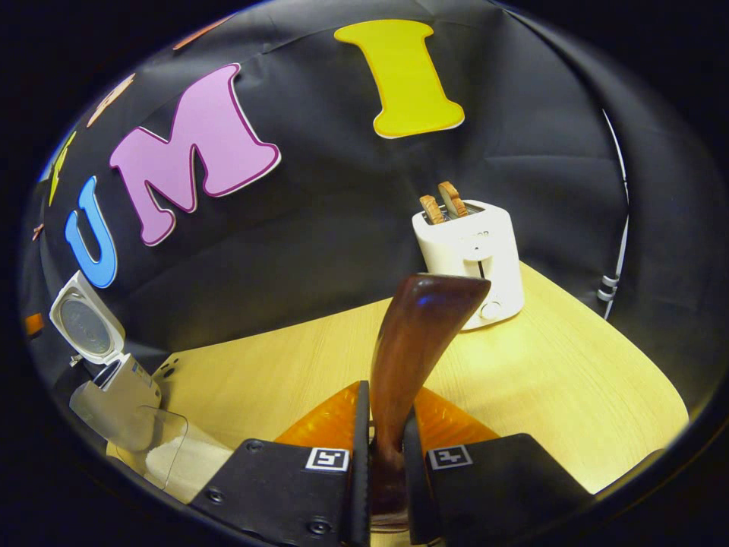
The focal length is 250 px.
Question: Give the depth of the point at (x=309, y=204) relative to the camera. Answer in m.
Answer: 0.382 m

Question: Need depth of the point at (x=351, y=139) from the camera. Answer in m.
Answer: 0.328 m

Question: camera-to-point at (x=254, y=232) minus camera-to-point at (x=578, y=342)? Answer in m.
Answer: 0.204 m

Question: From where this photo was taken, how far away is the point at (x=414, y=128)? Answer in m.
Answer: 0.322 m

Question: Could you estimate how far the point at (x=463, y=437) is from the camera? Answer in m.
Answer: 0.071 m

Question: The point at (x=298, y=344): less than 0.3 m from camera? Answer yes or no.
Answer: no

Question: Can you measure the point at (x=463, y=437) to the point at (x=414, y=128)? Answer in m.
Answer: 0.426 m

Question: what's the real distance the point at (x=298, y=344) to the point at (x=254, y=232)
Answer in m.
Answer: 0.256 m

